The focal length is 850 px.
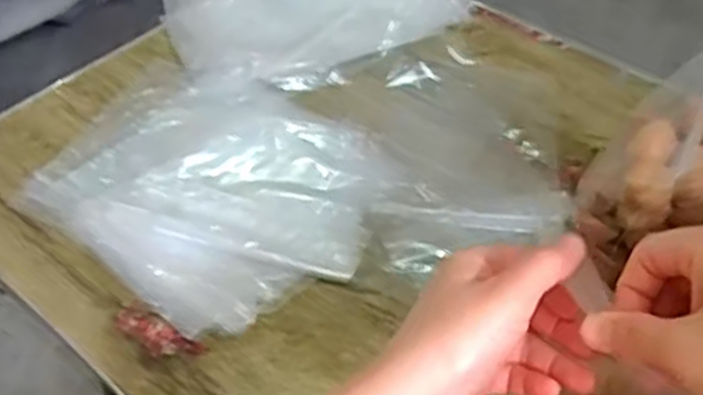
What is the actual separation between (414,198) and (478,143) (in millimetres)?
92

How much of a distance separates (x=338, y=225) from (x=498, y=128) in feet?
0.61

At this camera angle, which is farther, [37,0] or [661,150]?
[37,0]

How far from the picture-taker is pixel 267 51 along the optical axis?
794mm

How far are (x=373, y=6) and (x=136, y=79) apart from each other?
0.786 ft

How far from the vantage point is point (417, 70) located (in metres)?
0.79

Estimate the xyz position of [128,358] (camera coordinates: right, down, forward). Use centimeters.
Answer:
(-15.6, 11.3, 59.1)

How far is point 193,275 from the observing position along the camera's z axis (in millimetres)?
616

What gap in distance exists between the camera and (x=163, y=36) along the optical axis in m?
0.81

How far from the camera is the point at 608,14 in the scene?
2.09 metres

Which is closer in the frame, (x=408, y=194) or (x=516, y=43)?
(x=408, y=194)

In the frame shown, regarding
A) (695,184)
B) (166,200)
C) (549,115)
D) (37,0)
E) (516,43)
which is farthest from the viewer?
(37,0)

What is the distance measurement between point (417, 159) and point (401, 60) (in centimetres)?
12.4

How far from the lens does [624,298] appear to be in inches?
15.49

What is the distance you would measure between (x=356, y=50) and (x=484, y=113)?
5.33 inches

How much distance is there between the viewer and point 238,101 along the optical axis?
0.75m

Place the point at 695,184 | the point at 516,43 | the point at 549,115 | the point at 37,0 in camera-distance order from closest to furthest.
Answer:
the point at 695,184 → the point at 549,115 → the point at 516,43 → the point at 37,0

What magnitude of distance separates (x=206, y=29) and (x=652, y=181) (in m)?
0.46

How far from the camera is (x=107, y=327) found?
0.60 meters

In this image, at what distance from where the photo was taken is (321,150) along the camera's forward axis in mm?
716

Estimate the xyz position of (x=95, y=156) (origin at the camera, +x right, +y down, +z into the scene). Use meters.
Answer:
(-0.215, -0.035, 0.707)

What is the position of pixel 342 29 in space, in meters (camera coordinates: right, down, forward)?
(-0.009, -0.162, 0.812)

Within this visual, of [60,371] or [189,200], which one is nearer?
[189,200]
